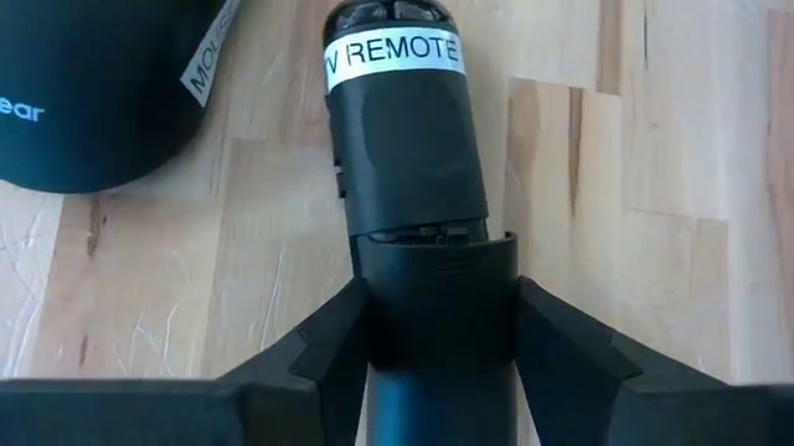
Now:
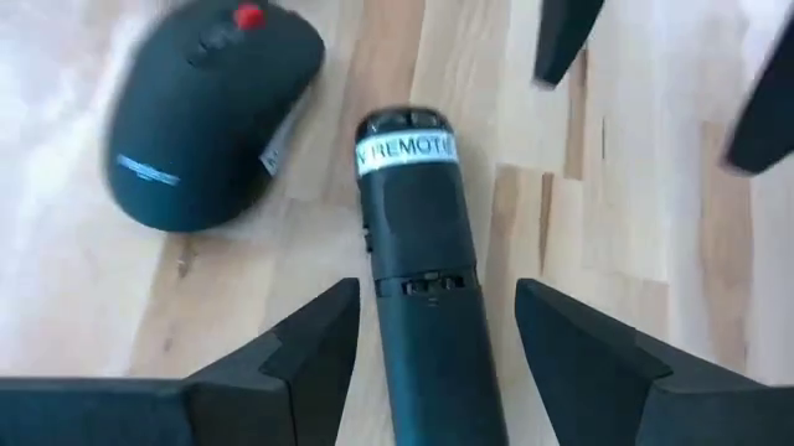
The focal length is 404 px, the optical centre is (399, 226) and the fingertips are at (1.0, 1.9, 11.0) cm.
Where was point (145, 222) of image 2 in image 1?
[19, 182]
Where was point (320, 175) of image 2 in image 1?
[274, 102]
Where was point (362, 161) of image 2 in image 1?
[333, 68]
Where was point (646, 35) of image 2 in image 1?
out of view
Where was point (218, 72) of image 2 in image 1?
out of view
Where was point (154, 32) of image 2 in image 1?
out of view
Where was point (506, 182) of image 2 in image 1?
[524, 100]
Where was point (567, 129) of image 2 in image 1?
[600, 27]
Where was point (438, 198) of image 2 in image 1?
[436, 120]
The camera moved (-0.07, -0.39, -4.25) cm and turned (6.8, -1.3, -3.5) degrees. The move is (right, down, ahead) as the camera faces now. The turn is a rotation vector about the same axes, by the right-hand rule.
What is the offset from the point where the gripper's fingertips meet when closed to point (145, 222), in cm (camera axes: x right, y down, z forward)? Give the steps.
In image 1: (19, 182)
Lens distortion: small
Corrected for the turn = (19, 182) rotated by (-6.8, 1.3, 3.5) degrees = (41, 208)
Parallax in x = 41 - 145 = -104 px
Pixels from centre = 41 - 399 = -358 px
Depth = (focal length × move right - pixels from centre × move ahead) / parallax = (404 × (-0.07) - (-358) × (-4.25)) / (-104) = (-28.28 - 1521.5) / (-104) = -1549.78 / (-104) = 14.9 cm
Right of the camera = (x - centre x) × depth / focal length = (145 - 399) × 14.9 / 404 = -9.4 cm
Down from the camera = (y - centre y) × depth / focal length = (222 - 226) × 14.9 / 404 = -0.1 cm
From the fingertips = (right, down, depth) - fingertips = (-9.4, -0.1, 14.9) - (1.0, 1.9, 11.0) = (-10.4, -2.0, 3.9) cm
Between the fingers? no
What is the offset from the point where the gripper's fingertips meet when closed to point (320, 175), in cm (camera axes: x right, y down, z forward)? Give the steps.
In image 1: (274, 102)
Lens distortion: small
Corrected for the turn = (274, 102) rotated by (-6.8, 1.3, 3.5) degrees = (294, 147)
Parallax in y = 147 - 175 = -28 px
Pixels from centre = 147 - 226 = -79 px
Depth = (focal length × move down - pixels from centre × move ahead) / parallax = (404 × (-0.39) - (-79) × (-4.25)) / (-28) = (-157.56 - 335.75) / (-28) = -493.31 / (-28) = 17.6 cm
Right of the camera = (x - centre x) × depth / focal length = (320 - 399) × 17.6 / 404 = -3.4 cm
Down from the camera = (y - centre y) × depth / focal length = (175 - 226) × 17.6 / 404 = -2.2 cm
From the fingertips = (right, down, depth) - fingertips = (-3.4, -2.2, 17.6) - (1.0, 1.9, 11.0) = (-4.4, -4.1, 6.6) cm
Between the fingers? no
